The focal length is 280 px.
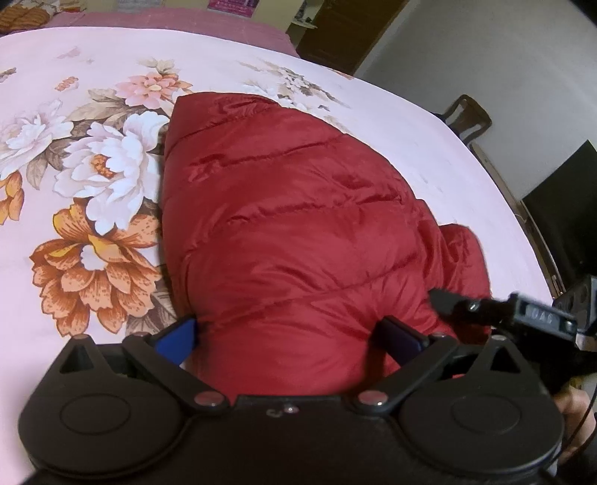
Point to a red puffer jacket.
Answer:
(299,231)

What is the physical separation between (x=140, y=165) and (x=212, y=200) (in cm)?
10.4

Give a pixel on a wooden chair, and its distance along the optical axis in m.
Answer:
(466, 112), 1.757 m

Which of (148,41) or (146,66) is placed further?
(148,41)

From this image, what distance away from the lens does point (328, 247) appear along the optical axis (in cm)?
12.8

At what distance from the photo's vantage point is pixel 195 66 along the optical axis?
30.6 cm

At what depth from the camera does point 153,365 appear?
71 mm

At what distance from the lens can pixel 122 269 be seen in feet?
0.477

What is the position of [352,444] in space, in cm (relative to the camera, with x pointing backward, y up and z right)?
(-4.6, -3.9, 1.2)

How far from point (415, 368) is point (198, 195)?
13.1cm

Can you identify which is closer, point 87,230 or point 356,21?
point 87,230

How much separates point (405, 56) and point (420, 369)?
129.97 inches

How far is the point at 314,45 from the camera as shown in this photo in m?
2.358

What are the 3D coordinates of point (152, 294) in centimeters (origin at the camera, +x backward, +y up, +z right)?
(-14.7, -2.5, -8.3)

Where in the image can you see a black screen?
[567,216]

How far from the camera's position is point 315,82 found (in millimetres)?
460

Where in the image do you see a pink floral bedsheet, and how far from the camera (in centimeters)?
[93, 75], 21.8 centimeters

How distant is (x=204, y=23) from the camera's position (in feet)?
3.650

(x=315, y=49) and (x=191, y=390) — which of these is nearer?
(x=191, y=390)

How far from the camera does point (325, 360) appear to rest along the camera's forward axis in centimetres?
11.2
